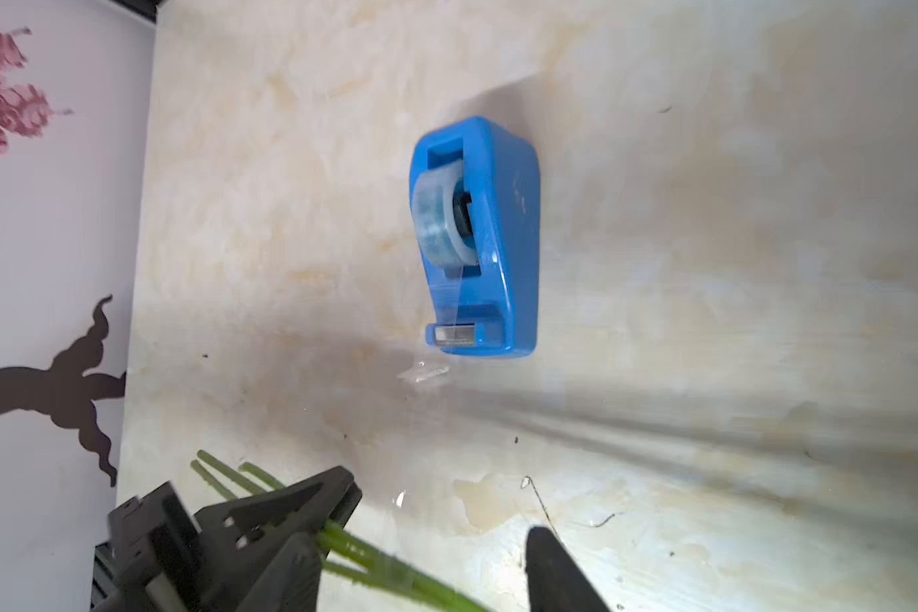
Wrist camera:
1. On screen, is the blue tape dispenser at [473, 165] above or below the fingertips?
above
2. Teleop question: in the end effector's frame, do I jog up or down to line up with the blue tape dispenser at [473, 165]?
up
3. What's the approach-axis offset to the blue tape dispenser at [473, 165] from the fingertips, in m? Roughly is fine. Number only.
0.16
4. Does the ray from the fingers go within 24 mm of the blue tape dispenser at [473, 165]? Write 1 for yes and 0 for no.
0
